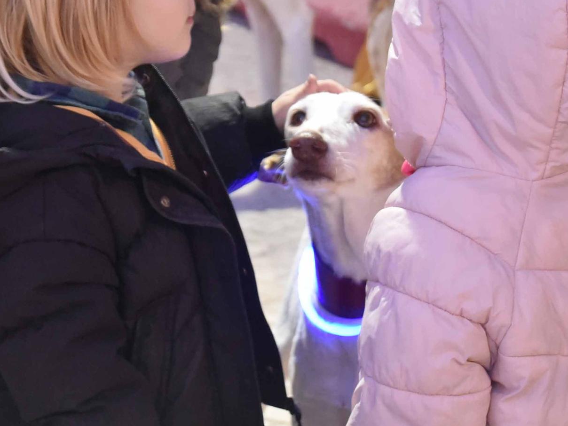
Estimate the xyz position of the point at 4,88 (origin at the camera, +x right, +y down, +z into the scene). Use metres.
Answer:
(-0.46, -0.21, 1.61)

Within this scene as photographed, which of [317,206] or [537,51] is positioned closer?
[537,51]

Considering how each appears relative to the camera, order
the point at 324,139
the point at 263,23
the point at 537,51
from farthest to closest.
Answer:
1. the point at 263,23
2. the point at 324,139
3. the point at 537,51

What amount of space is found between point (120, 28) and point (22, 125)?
0.84ft

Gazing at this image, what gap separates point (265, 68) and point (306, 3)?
1.43 ft

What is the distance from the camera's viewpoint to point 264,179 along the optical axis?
2147 millimetres

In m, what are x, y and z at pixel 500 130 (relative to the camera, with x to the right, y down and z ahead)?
(0.32, -0.12, 1.43)

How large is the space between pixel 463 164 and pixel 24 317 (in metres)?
0.70

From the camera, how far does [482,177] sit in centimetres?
146

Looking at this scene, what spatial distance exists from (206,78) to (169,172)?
1405mm

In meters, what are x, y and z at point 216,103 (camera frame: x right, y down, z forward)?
(-0.15, -0.25, 2.16)

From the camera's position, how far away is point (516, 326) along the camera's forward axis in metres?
1.43

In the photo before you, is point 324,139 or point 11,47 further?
point 324,139

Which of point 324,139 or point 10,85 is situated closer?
point 10,85

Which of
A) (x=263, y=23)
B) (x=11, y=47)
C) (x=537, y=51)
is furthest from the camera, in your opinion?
(x=263, y=23)

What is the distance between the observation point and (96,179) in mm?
1537

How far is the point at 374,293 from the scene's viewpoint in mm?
1495

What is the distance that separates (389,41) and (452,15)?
1707 mm

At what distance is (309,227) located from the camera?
2.19 metres

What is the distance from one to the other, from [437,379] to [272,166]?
0.85 metres

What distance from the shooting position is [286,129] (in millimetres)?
2116

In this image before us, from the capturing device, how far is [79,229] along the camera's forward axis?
4.89 ft

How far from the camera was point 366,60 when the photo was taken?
136 inches
